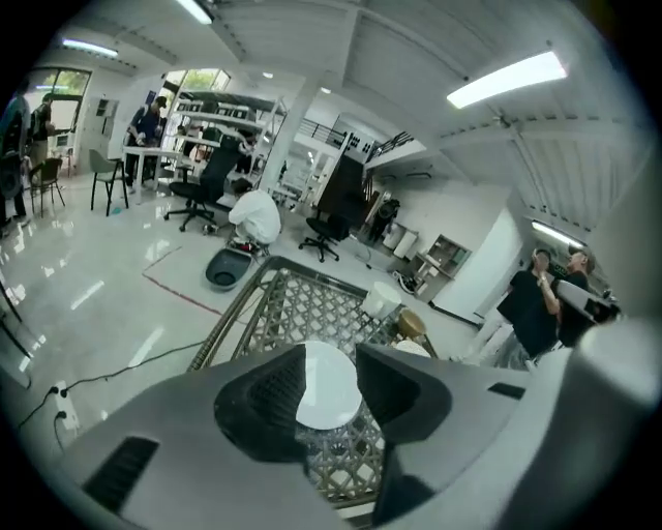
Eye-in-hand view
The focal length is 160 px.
[request] What distance is point (273, 177) from the camera at? Tell me briefly.
[reply] 7.7 feet or so.
[request] How far off is point (220, 269) from whoever took this picture? Tell me briefly.
[reply] That's 3.8 feet.
[request] Can you tell how far point (330, 254) is from the camera? Tell me briefly.
[reply] The camera is 8.7 feet from point (330, 254).
[request] Quick one: point (437, 142) or point (463, 329), which is farther out from the camera? Tell me briefly.
[reply] Point (463, 329) is further.
[request] depth of point (385, 256)
Tell me briefly.
[reply] It's roughly 10.8 feet from the lens.
[request] depth of point (401, 284)
Tell me briefly.
[reply] It's about 9.4 feet away.
